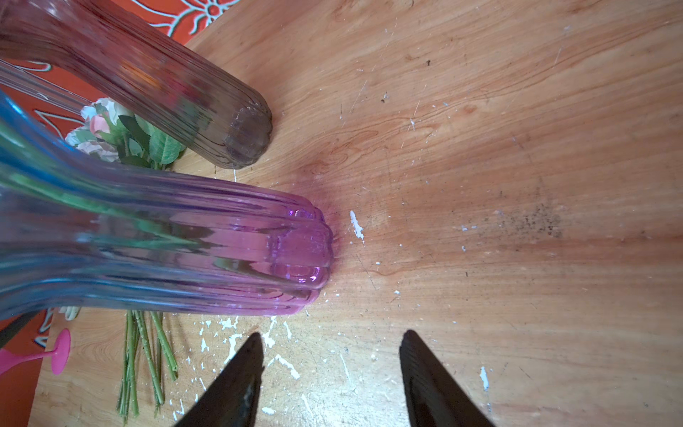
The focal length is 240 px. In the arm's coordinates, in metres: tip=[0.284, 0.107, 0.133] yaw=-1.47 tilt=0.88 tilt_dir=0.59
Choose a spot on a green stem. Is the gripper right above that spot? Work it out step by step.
Green stem: at (146, 340)
Spot straight below the gripper: (402, 310)
Offset right in the picture ~ -0.363 m
Offset up in the picture ~ -0.053 m
Picture right, in the arm's axes = (cos(yaw), sin(yaw)) = (cos(-1.47), sin(-1.47)) = (0.101, -0.995)
Picture up, in the arm's axes = (-sin(yaw), cos(yaw)) = (0.995, 0.101)
Move = offset right * picture right + offset up * picture up = -0.363 * (0.101, -0.995) + (-0.053) * (0.995, 0.101) = (-0.089, 0.356) m
Target = tip + move = (0.284, 0.107) + (-0.089, 0.356) = (0.195, 0.463) m
Length of the move = sqrt((-0.089)**2 + 0.356**2) = 0.367 m
Lined up (within 0.02 m)? 0.367 >= 0.02, so no
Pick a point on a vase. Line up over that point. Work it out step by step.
Vase: at (86, 36)
Spot straight below the gripper: (402, 310)
Offset right in the picture ~ -0.167 m
Offset up in the picture ~ 0.181 m
Picture right, in the arm's axes = (cos(yaw), sin(yaw)) = (cos(-1.47), sin(-1.47)) = (0.101, -0.995)
Picture up, in the arm's axes = (-sin(yaw), cos(yaw)) = (0.995, 0.101)
Move = offset right * picture right + offset up * picture up = -0.167 * (0.101, -0.995) + 0.181 * (0.995, 0.101) = (0.163, 0.184) m
Target = tip + move = (0.284, 0.107) + (0.163, 0.184) = (0.447, 0.291) m
Length of the move = sqrt(0.163**2 + 0.184**2) = 0.246 m
Lined up before moving (within 0.02 m)? 0.246 >= 0.02, so no
